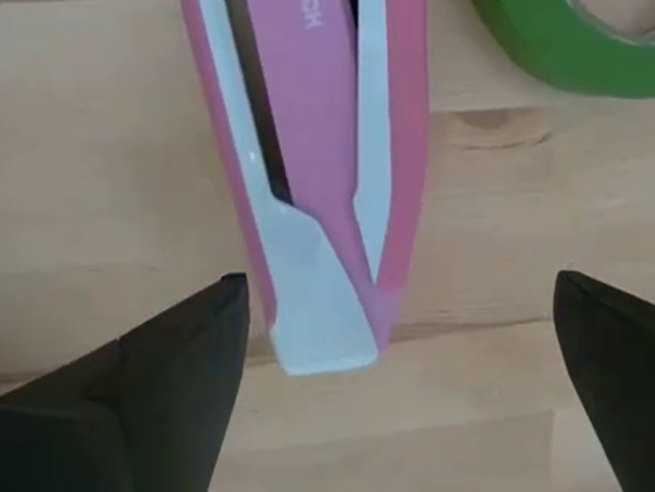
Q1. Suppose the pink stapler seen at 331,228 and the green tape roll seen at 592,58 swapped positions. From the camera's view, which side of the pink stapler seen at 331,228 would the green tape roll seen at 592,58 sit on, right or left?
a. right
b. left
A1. b

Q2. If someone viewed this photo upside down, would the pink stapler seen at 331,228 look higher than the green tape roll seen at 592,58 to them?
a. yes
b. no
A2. a

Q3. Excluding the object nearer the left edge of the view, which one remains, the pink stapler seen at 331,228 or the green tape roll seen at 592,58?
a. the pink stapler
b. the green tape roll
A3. b

